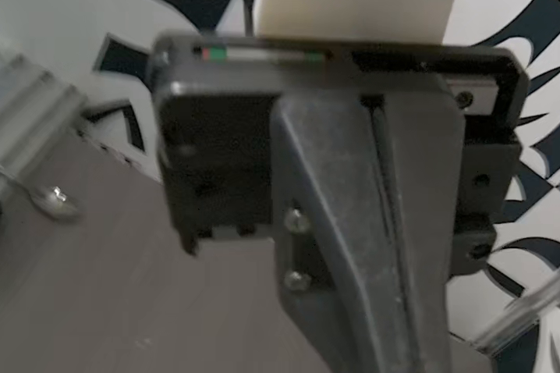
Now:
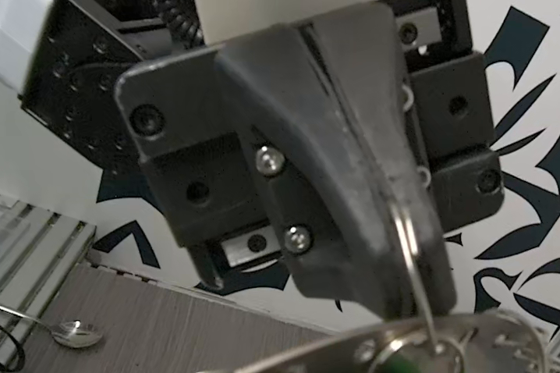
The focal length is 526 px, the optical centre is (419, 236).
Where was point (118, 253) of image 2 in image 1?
[106, 127]
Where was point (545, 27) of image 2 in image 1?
out of view
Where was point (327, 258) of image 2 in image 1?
moved
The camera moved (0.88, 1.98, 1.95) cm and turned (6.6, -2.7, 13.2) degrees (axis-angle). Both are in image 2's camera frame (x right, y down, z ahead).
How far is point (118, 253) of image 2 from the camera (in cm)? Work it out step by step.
In image 1: (106, 127)
Lens distortion: small, but non-square pixels can throw off triangulation
Estimated depth ~ 71.4 cm
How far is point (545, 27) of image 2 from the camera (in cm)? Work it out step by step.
In image 1: out of view, so can't triangulate
Estimated depth ~ 63.5 cm
